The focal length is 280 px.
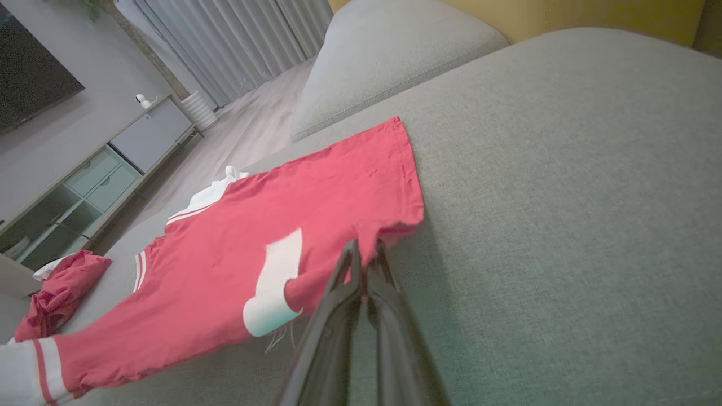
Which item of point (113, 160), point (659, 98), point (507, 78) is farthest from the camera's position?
point (113, 160)

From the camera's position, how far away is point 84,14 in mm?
2391

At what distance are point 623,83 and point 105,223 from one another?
2.55 metres

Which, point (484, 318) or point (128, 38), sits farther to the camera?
point (128, 38)

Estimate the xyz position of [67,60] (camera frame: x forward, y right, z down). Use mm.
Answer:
(2178, -2474, -1401)

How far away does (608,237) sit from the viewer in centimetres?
17.7

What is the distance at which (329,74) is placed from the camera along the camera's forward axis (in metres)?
0.80

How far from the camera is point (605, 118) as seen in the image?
0.24 metres

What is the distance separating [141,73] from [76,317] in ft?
11.38

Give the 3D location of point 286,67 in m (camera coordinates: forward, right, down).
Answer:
(3.514, -0.952, -2.019)

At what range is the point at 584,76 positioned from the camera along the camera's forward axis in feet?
0.94

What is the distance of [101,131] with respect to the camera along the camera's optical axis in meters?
2.30

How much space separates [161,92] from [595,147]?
154.05 inches

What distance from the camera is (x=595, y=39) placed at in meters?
0.34

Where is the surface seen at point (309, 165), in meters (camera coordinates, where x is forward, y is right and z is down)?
(0.384, -0.072, -0.084)

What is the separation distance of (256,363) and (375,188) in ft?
0.62

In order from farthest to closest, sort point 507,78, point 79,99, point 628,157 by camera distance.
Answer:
point 79,99, point 507,78, point 628,157

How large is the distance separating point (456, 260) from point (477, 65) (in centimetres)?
34.9

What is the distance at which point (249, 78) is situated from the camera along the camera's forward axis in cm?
359.9

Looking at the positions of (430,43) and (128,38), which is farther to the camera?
(128,38)

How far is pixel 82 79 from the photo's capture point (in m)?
2.26

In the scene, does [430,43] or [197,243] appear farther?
[430,43]

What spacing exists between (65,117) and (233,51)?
6.564ft
